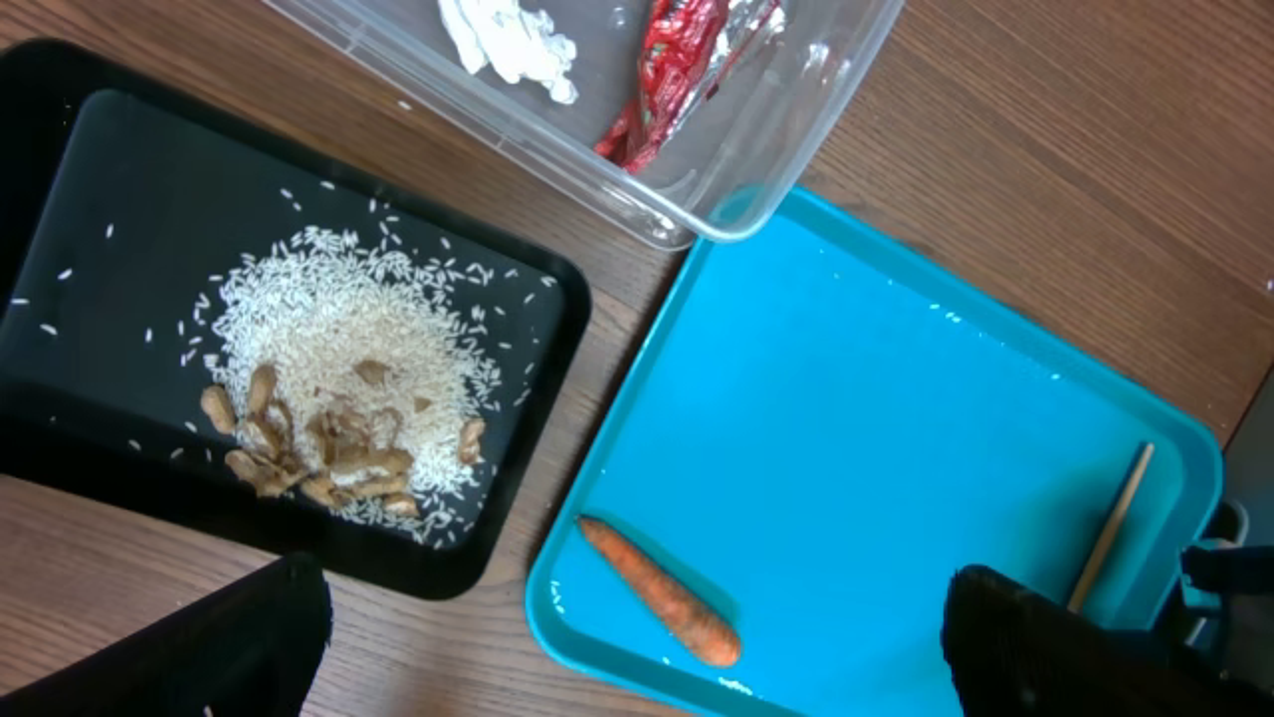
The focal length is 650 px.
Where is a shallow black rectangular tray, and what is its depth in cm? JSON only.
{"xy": [130, 160], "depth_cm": 31.1}
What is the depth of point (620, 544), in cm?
37.2
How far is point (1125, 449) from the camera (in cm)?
43.9
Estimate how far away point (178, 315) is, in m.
0.324
